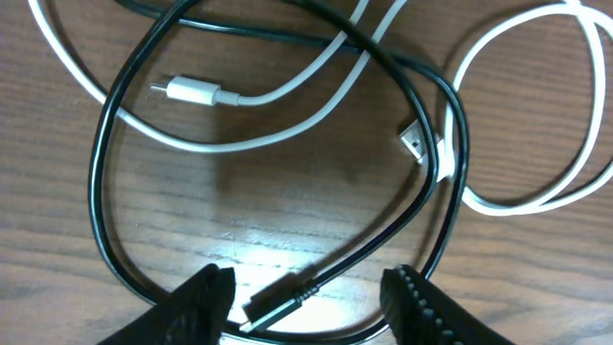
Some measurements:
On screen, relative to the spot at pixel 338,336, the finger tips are higher.
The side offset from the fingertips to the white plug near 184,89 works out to 4.4 cm to the left.
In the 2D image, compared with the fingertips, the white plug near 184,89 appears higher.
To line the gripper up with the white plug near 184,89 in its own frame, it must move 5.0 cm up.
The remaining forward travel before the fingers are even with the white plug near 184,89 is 4.4 cm.
